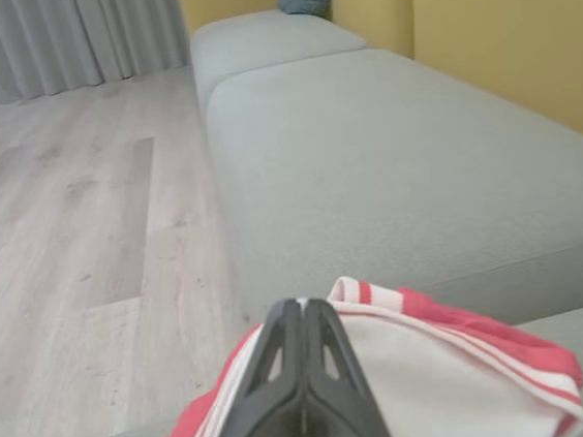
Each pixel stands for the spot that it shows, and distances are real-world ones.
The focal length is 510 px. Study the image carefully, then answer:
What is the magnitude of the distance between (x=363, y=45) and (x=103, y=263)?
1.00 m

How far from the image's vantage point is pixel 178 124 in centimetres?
237.8

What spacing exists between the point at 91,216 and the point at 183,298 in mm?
641

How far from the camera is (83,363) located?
1.01 metres

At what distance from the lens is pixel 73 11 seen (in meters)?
3.28

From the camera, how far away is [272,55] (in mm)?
1559

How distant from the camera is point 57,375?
0.99 metres

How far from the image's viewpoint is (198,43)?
2.17 meters

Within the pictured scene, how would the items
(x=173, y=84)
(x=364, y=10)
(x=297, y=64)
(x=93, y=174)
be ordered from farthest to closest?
(x=173, y=84) → (x=93, y=174) → (x=364, y=10) → (x=297, y=64)

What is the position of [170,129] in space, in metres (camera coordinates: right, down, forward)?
(-0.547, -0.396, 2.338)

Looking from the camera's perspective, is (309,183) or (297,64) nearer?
(309,183)

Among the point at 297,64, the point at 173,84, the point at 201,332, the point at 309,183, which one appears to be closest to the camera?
the point at 309,183

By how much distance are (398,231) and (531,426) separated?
489 millimetres

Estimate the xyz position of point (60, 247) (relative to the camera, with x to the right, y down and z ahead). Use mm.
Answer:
(-674, 86, 1479)

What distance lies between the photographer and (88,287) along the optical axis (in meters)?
1.26

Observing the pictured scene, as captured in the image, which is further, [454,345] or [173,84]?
[173,84]

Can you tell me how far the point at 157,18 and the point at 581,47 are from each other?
308.1 centimetres

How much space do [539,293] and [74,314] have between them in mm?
1002

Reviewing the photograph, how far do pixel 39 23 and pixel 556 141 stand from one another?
337.0cm

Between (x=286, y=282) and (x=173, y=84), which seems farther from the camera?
(x=173, y=84)

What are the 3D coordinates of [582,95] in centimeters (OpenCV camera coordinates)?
(48.3, -20.4, 84.6)

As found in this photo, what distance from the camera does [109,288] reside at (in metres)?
1.24

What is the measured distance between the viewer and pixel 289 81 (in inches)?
48.63
